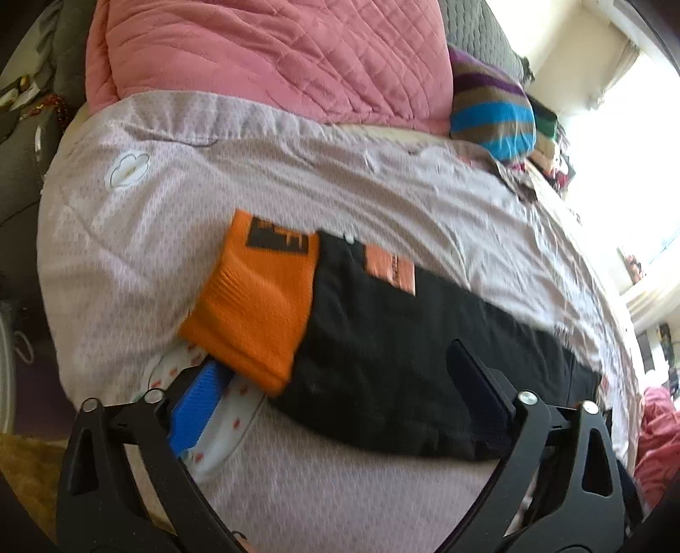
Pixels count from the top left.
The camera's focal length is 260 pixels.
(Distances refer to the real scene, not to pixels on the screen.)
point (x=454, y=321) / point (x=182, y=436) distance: 17.1 centimeters.
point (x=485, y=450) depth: 11.7 centimeters.
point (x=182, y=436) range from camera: 6.0 centimeters.
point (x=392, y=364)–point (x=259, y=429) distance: 7.4 centimeters.
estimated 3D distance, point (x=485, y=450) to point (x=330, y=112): 37.0 centimeters.
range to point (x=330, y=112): 28.7 centimeters.
